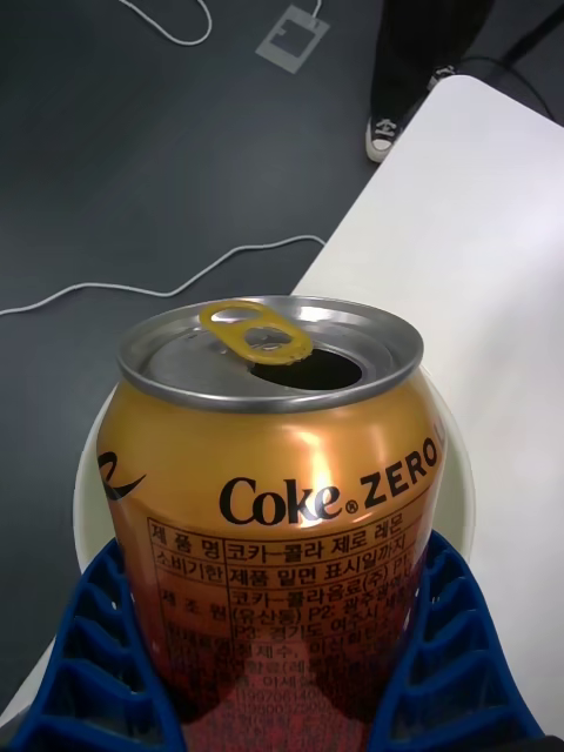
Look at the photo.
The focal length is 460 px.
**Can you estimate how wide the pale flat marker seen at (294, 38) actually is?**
16 cm

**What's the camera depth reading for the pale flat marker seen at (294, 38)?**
152 cm

